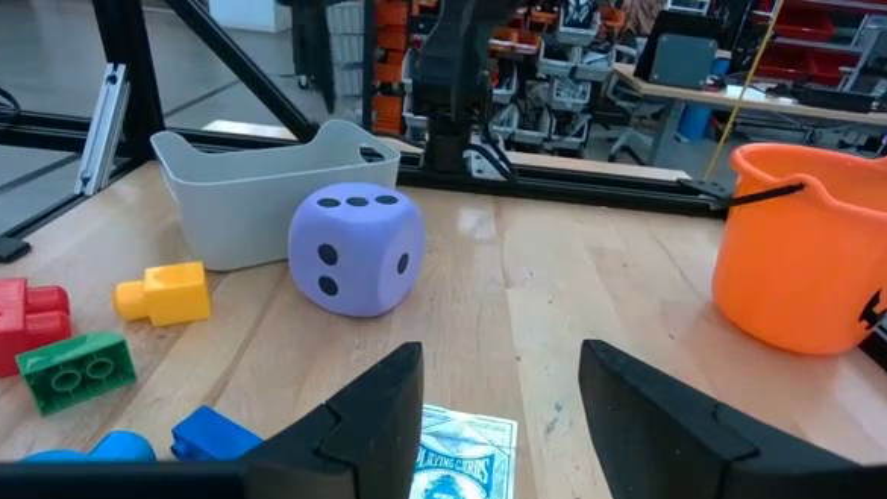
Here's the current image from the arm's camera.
If a strip of tape covers one side edge of the picture far enough to hide the red block near (23, 311) but not the card near (461, 490), which edge is it on: left or right? left
Would shifting the red block near (23, 311) a little to the left in the picture bring it closer to the card near (461, 490) there? no
After a pan to centre the green block near (81, 366) that goes twice as far as needed, on which side of centre does the green block near (81, 366) end up, left or right? right
